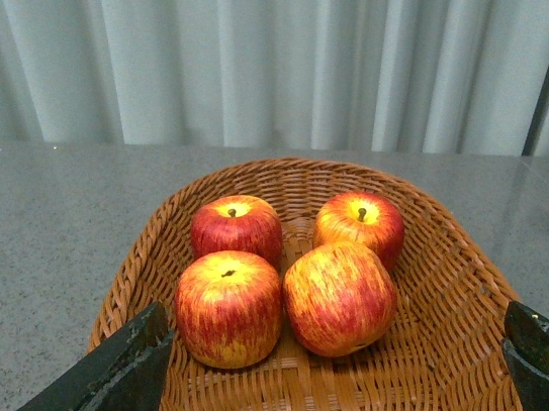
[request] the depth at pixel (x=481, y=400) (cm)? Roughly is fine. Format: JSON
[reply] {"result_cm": 20}
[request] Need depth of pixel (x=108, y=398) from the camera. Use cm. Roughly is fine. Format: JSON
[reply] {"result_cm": 7}
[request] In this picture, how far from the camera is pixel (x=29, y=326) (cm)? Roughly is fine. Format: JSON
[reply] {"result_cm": 31}
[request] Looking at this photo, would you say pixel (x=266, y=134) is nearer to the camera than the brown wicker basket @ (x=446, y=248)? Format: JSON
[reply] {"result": false}
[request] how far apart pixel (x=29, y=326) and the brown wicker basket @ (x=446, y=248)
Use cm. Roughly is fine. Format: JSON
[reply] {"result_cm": 32}
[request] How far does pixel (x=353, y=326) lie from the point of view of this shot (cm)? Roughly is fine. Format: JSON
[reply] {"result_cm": 22}
